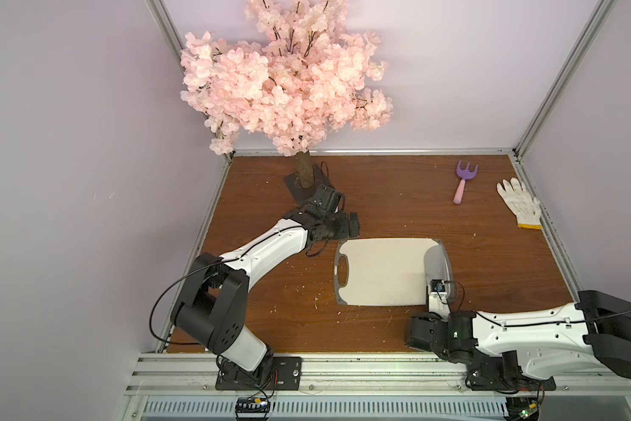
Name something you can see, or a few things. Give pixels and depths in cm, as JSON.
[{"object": "white grey-rimmed cutting board", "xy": [384, 272], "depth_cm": 91.8}, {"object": "white work glove", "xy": [526, 209], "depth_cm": 105.3}, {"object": "purple pink garden fork", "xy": [467, 173], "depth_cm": 115.1}, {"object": "pink artificial blossom tree", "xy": [290, 84], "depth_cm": 73.6}, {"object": "aluminium front rail frame", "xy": [376, 375], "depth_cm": 76.3}, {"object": "dark metal tree base plate", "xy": [302, 195], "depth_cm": 110.6}]
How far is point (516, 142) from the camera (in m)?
1.250
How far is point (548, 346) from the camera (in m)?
0.489
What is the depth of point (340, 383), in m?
0.742
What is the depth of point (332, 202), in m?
0.722
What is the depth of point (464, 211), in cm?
105.2
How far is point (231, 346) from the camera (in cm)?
48.4
